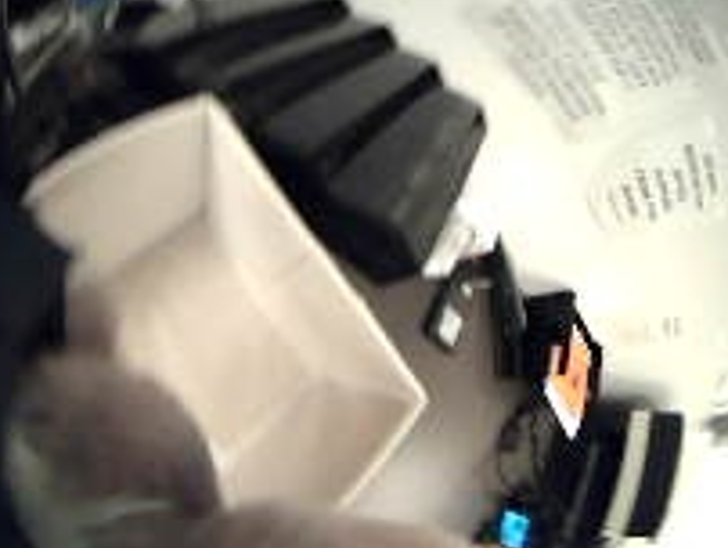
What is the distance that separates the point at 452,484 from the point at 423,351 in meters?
0.27

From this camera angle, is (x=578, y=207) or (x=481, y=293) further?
(x=481, y=293)

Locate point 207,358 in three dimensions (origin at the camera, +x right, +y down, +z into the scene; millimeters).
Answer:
(-161, 87, 249)

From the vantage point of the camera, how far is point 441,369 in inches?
19.09

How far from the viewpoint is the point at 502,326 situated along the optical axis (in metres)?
0.56

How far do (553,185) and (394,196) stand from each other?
1.165 ft

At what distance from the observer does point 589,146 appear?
0.35m

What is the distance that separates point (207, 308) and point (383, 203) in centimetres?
22.8

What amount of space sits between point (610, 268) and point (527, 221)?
214 millimetres

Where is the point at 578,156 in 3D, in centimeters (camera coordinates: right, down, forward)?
(37.6, -20.6, 37.2)

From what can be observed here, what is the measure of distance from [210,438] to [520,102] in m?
0.64

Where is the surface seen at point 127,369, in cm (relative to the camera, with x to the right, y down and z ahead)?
(-23.1, 9.4, 20.3)

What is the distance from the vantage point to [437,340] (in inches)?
18.82

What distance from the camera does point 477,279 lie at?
56.9 cm

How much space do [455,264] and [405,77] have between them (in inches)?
14.69

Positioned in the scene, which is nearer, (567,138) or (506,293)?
(567,138)

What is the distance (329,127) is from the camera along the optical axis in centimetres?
30.3

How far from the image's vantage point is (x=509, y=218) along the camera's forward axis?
1.772ft

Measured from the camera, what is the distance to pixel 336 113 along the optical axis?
0.32 meters

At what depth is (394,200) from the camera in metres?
0.31

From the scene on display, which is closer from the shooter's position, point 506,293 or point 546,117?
point 546,117
